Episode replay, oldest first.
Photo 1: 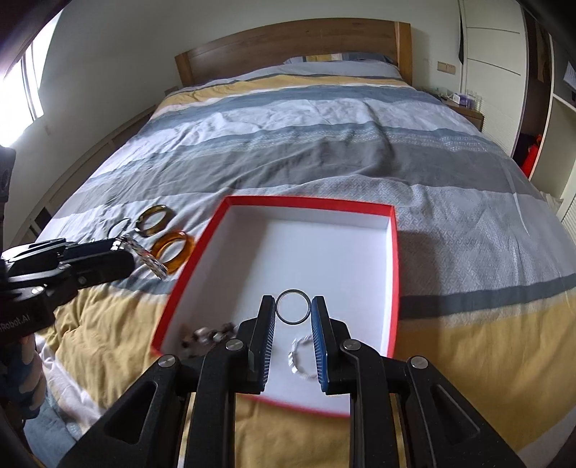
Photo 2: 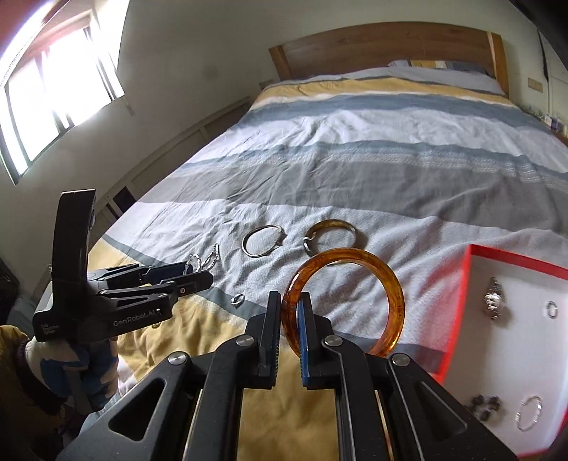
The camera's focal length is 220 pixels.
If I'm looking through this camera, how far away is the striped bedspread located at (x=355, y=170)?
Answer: 39.2 cm from the camera.
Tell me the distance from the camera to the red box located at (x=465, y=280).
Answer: Somewhere near 15.7 cm.
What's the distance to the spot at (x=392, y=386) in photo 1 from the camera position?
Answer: Around 6.2 cm.
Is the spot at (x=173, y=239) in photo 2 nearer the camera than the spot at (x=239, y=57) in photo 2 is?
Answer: yes
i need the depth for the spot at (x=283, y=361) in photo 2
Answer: The spot at (x=283, y=361) in photo 2 sits about 19.6 cm away.
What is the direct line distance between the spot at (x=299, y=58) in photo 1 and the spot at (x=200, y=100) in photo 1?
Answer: Close to 75.1 cm.
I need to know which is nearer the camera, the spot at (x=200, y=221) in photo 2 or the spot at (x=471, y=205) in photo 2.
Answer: The spot at (x=471, y=205) in photo 2 is closest.
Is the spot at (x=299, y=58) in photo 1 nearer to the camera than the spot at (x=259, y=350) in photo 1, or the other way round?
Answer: Closer: the spot at (x=259, y=350) in photo 1
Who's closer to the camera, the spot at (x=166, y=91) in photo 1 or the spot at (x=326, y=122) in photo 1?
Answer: That's the spot at (x=326, y=122) in photo 1.
